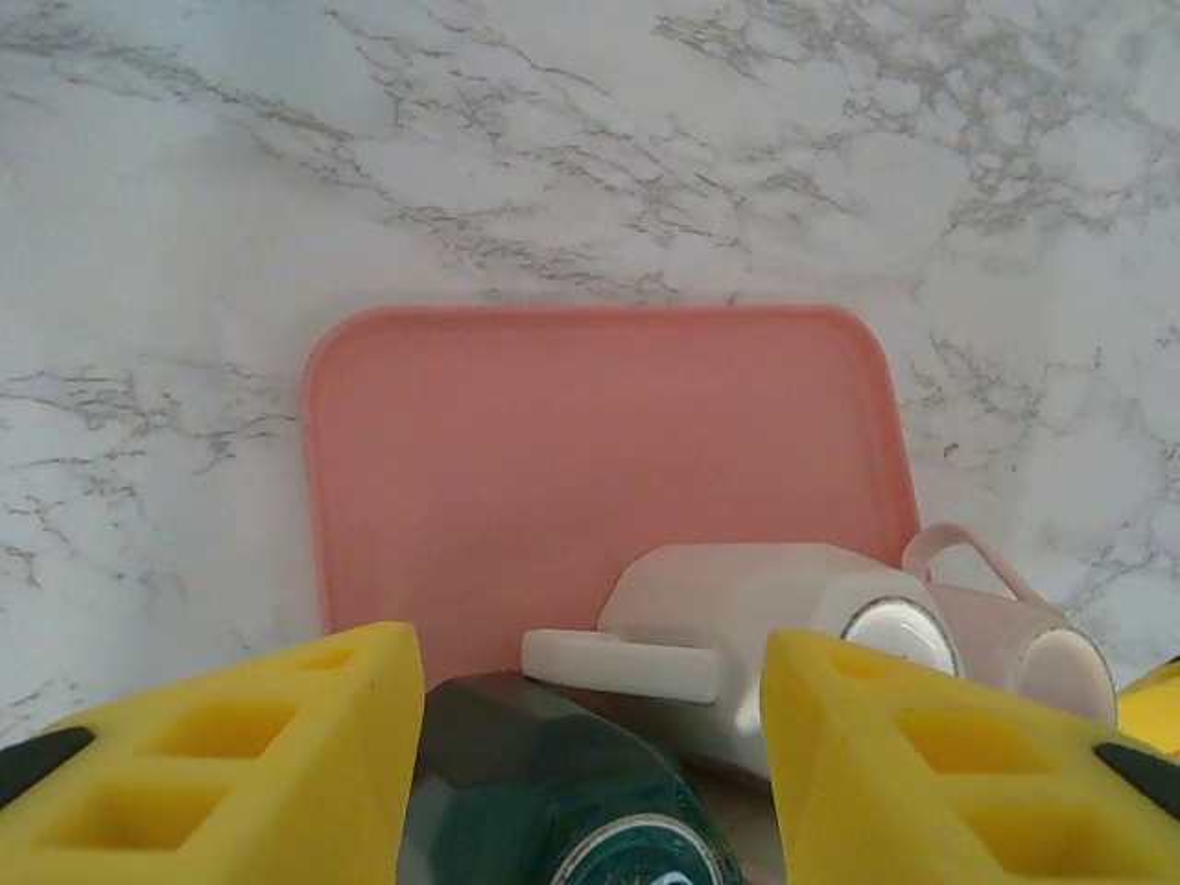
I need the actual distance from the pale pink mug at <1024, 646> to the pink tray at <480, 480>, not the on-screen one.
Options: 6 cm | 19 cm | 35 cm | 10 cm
19 cm
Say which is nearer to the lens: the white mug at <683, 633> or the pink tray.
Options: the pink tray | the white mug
the white mug
